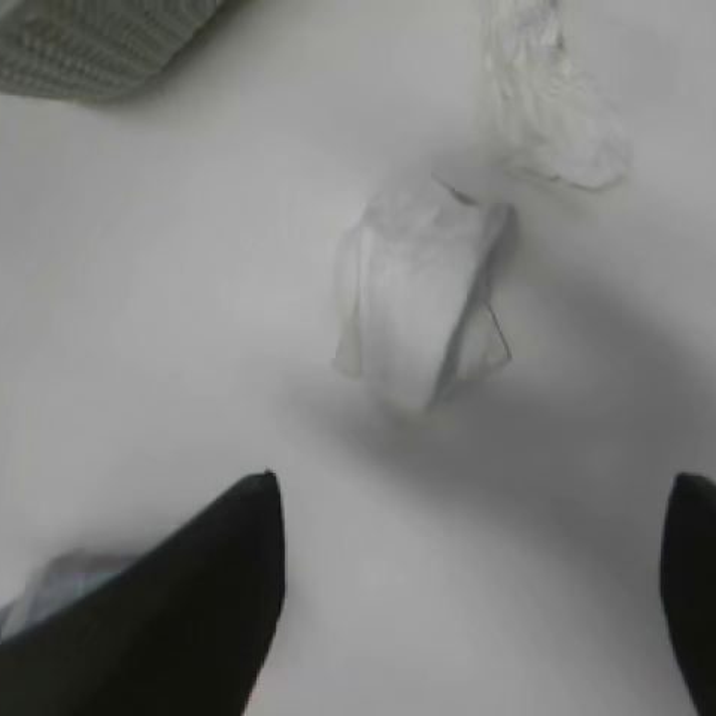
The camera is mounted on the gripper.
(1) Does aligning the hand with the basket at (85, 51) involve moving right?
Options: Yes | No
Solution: No
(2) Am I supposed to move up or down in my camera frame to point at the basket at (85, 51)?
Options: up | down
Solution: up
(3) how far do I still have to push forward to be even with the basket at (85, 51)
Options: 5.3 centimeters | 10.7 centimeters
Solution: 10.7 centimeters
